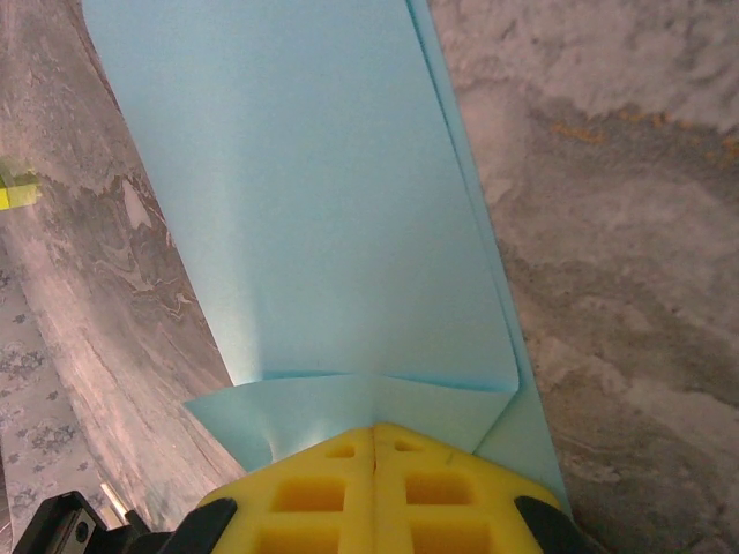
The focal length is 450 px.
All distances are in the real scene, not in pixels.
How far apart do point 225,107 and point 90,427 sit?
55.3 centimetres

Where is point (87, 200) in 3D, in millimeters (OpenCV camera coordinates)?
(-127, -35, 201)

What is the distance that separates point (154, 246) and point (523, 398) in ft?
0.447

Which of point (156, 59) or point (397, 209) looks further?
point (156, 59)

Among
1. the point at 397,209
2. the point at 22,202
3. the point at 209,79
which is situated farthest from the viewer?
the point at 22,202

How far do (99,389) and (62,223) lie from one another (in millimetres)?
170

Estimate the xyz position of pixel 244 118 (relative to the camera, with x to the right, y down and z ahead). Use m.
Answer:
(-0.026, -0.032, 0.092)

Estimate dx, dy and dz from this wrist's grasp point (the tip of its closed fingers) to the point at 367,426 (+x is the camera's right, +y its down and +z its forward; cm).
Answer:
(-0.2, -0.3, 0.3)

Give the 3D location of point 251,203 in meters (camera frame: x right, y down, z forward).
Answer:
(-0.027, -0.016, 0.101)

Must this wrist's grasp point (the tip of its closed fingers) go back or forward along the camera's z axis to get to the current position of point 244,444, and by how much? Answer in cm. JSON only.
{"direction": "forward", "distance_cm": 4.2}

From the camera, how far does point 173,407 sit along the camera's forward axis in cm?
21.2

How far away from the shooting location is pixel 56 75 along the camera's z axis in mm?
174

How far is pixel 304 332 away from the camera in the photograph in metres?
0.103

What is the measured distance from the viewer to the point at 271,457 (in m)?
0.131

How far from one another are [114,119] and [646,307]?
0.157 meters

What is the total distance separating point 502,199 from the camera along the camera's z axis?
57mm

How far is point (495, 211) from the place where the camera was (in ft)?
0.191

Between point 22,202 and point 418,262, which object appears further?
point 22,202

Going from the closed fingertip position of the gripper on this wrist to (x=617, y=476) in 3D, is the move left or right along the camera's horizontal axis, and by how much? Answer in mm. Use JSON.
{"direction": "right", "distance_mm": 31}

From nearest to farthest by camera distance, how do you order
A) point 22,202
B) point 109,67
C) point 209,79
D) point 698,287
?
1. point 698,287
2. point 209,79
3. point 109,67
4. point 22,202

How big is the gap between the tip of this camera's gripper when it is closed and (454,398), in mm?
27

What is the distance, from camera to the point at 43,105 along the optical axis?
20.0 cm

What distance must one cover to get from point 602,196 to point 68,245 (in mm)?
296

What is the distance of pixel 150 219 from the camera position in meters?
0.150

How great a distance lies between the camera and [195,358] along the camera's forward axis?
16.4 centimetres

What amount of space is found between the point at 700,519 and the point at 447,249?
0.045 metres

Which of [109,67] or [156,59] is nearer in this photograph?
[156,59]
